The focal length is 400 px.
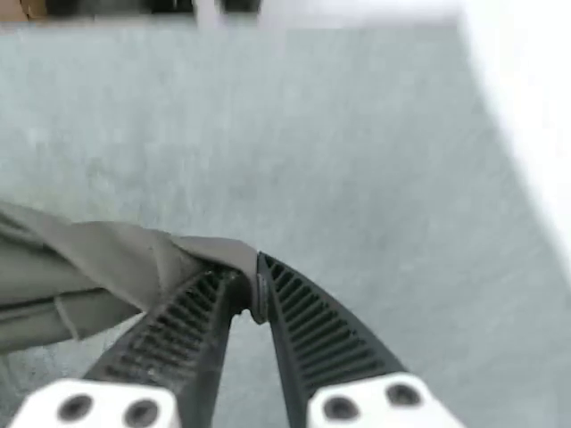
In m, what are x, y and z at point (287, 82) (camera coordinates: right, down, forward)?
(0.008, -0.129, 0.415)

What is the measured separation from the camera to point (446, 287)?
364 mm

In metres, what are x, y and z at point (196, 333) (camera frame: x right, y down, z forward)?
(-0.020, 0.030, 0.097)

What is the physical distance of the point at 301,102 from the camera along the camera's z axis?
40.9 cm

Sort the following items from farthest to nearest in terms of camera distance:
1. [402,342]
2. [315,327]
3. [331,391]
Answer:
[402,342], [315,327], [331,391]

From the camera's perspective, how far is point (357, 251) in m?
0.36

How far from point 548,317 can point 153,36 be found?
18.19 inches

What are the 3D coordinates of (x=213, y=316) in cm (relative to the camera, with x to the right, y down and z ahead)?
(-1.7, 2.8, 10.5)

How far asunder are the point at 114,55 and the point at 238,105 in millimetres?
127

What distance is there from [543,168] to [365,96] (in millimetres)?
202

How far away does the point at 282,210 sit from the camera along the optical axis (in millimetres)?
359

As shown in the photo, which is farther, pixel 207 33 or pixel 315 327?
pixel 207 33

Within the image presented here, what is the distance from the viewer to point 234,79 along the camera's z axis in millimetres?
405

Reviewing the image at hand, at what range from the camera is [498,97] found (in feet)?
1.53

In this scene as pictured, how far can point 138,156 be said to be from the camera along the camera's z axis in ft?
1.16

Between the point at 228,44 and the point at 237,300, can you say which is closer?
the point at 237,300

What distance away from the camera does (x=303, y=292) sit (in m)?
0.11

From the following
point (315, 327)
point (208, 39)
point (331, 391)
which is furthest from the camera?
point (208, 39)

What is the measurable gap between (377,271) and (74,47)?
0.35 metres

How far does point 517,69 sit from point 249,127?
319mm

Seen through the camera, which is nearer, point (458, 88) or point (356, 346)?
point (356, 346)

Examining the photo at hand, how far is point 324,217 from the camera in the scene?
366 millimetres

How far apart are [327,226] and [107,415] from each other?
0.30m
